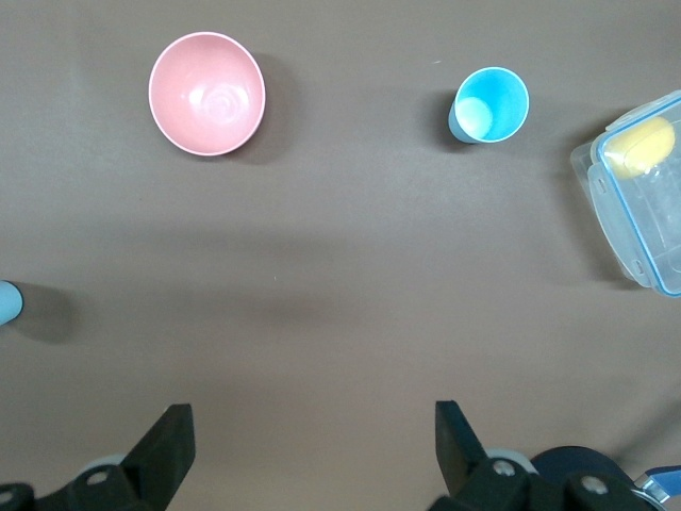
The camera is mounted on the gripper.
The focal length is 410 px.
Prompt: Give me the depth of point [611, 338].
Response: 532 millimeters.

Prompt: Tell me the distance from the viewpoint to point [427, 455].
Response: 568 millimeters.

Prompt: Depth comparison between point [128, 461] and point [300, 275]: which is farther?
Response: Point [300, 275].

Prompt: Check: point [213, 316] nearer than 400 millimeters to camera?
Response: No.

Prompt: In three-dimensional space, how far apart are point [300, 275] and point [611, 338]?
Response: 413 millimeters.

Prompt: Measure how far point [213, 316] and point [128, 461] are from each other.
Response: 454 millimeters.

